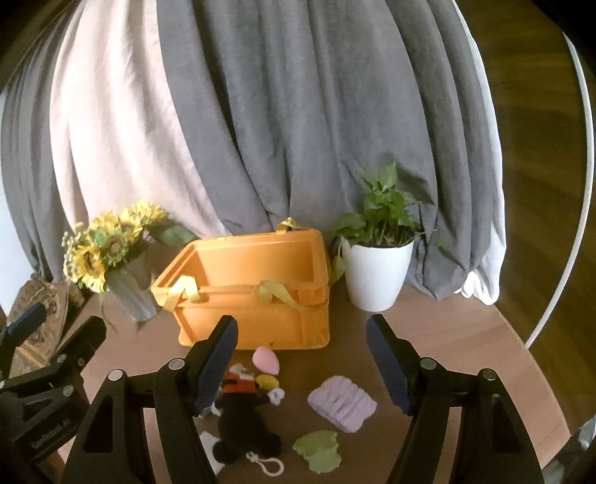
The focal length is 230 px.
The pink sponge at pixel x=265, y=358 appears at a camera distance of 33.2cm.
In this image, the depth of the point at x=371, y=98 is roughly 34.2cm.
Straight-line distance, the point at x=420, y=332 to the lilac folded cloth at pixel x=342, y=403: 22.2cm.
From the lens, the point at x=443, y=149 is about 32.3cm away.
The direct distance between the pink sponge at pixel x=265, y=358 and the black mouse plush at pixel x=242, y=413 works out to 11.1cm.
